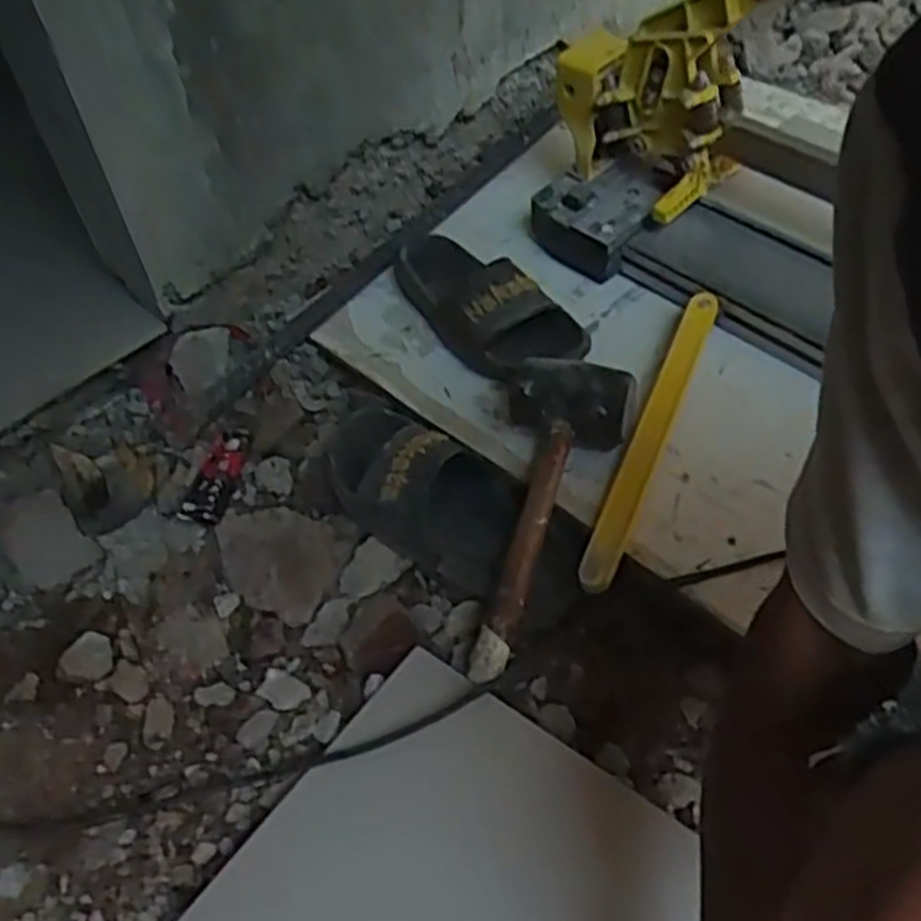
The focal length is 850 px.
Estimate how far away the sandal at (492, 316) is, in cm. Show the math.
Opposite edges: (428, 234), (560, 359)
Physical size across the line of sight ≈ 19.1 cm
Size in pixels = √((560 - 428)² + (359 - 234)²) = 182 px
Depth = focal length · physical size / size in pixels = 850 · 19.1 / 182 = 89.2 cm
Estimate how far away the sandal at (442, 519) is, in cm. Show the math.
Opposite edges: (332, 434), (581, 597)
Physical size across the line of sight ≈ 26.5 cm
Size in pixels = √((581 - 332)² + (597 - 434)²) = 298 px
Depth = focal length · physical size / size in pixels = 850 · 26.5 / 298 = 75.6 cm
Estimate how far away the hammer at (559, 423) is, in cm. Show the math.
Opposite edges: (541, 357), (496, 677)
Physical size across the line of sight ≈ 27.1 cm
Size in pixels = √((541 - 496)² + (677 - 357)²) = 323 px
Depth = focal length · physical size / size in pixels = 850 · 27.1 / 323 = 71.3 cm
